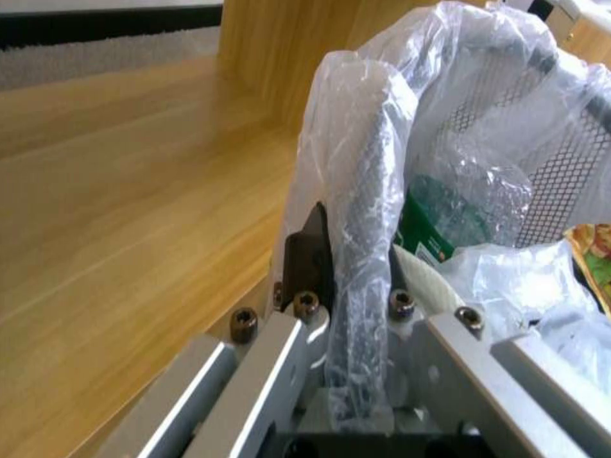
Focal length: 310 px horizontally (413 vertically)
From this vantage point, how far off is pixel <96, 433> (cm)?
27.3
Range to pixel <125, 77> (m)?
0.556
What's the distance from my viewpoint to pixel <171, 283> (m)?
0.373
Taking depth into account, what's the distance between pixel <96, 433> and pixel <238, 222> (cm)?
25.0
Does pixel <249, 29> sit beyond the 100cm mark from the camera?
no
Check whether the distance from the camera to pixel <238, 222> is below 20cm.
no
